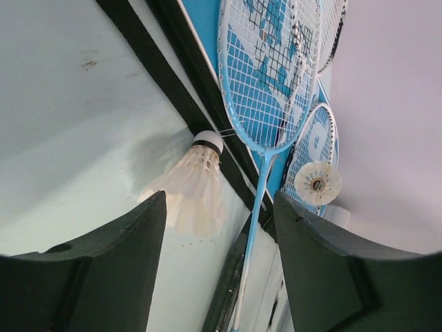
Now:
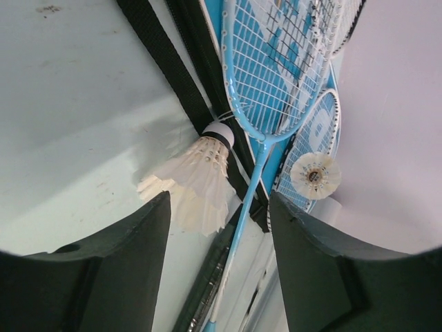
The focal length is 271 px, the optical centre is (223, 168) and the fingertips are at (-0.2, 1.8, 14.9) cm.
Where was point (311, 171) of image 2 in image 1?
[314, 180]
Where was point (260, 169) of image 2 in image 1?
[264, 179]
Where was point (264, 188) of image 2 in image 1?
[270, 198]
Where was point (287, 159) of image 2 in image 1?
[289, 170]
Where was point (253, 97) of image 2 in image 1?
[250, 116]
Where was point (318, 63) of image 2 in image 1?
[306, 82]
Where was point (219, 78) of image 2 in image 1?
[219, 102]
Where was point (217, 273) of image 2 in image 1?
[235, 280]
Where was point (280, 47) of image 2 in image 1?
[269, 72]
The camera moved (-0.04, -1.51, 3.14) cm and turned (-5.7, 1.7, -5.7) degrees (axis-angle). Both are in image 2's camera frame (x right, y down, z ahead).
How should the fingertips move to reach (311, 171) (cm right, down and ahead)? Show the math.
Match in image 1: (314, 180)
Lens distortion: small, but the point shifts too little to triangulate reliably
Depth ≈ 38.2 cm
Right of the camera = (x - centre x) × depth / focal length = (311 - 223) × 38.2 / 271 = 12.4 cm
Down from the camera = (y - centre y) × depth / focal length = (171 - 168) × 38.2 / 271 = 0.4 cm
From the fingertips = (right, down, depth) - fingertips = (12.4, 0.4, 38.2) - (-0.2, 1.8, 14.9) = (12.6, -1.4, 23.3) cm
Between the fingers? no
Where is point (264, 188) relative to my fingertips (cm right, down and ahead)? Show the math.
Match in image 1: (270, 198)
Lens distortion: small
Corrected for the turn = (270, 198) rotated by (5.7, -1.7, 5.7) degrees = (260, 175)
Parallax in y = 175 - 188 = -13 px
Pixels from centre = 175 - 168 = 7 px
Depth = (focal length × move down - pixels from centre × move ahead) / parallax = (271 × (-1.51) - 7 × 3.14) / (-13) = (-409.21 - 21.98) / (-13) = -431.19 / (-13) = 33.2 cm
Right of the camera = (x - centre x) × depth / focal length = (264 - 223) × 33.2 / 271 = 5.0 cm
Down from the camera = (y - centre y) × depth / focal length = (188 - 168) × 33.2 / 271 = 2.5 cm
From the fingertips = (right, down, depth) - fingertips = (5.0, 2.5, 33.2) - (-0.2, 1.8, 14.9) = (5.2, 0.7, 18.3) cm
Between the fingers? no
